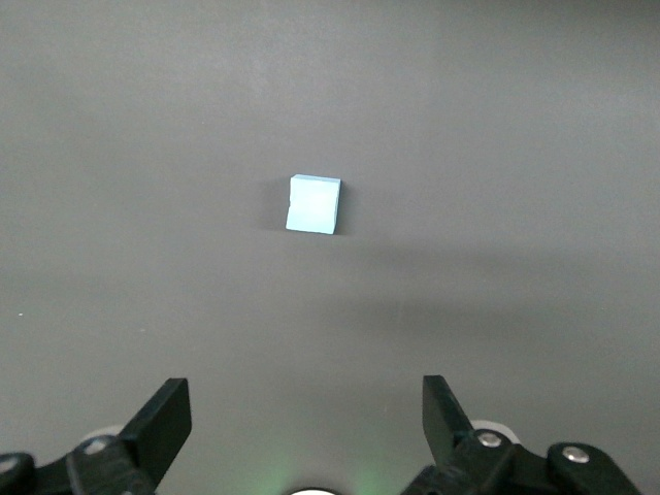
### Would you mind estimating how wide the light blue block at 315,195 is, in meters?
0.058 meters.

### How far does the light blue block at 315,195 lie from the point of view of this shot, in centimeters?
47.3 centimeters.

